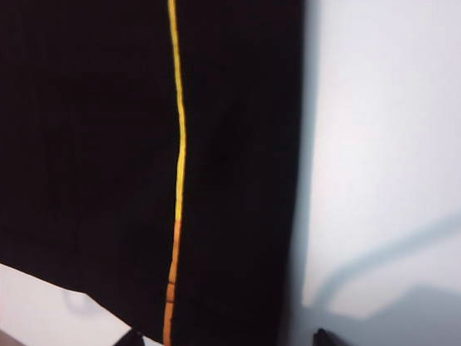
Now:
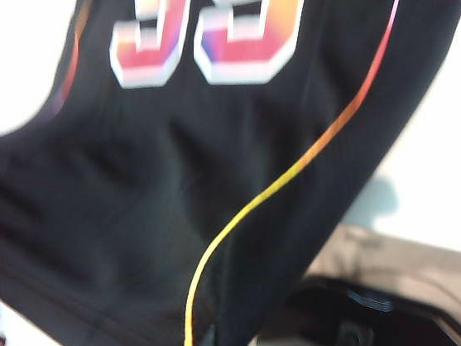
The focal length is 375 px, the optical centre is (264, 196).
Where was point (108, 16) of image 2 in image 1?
out of view
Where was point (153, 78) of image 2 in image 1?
out of view
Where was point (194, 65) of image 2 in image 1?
out of view
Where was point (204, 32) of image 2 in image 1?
out of view
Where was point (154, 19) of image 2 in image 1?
out of view
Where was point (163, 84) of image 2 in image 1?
out of view
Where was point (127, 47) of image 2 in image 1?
out of view
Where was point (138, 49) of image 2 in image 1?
out of view
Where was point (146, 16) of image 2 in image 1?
out of view
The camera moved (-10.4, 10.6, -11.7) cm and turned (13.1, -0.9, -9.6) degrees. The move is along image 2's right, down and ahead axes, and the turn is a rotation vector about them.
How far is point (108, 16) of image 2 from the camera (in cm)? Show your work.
In image 1: out of view, so can't triangulate
Depth by eye ≈ 39.5 cm
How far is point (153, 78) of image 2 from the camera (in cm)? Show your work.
In image 1: out of view, so can't triangulate
Depth by eye ≈ 36.6 cm
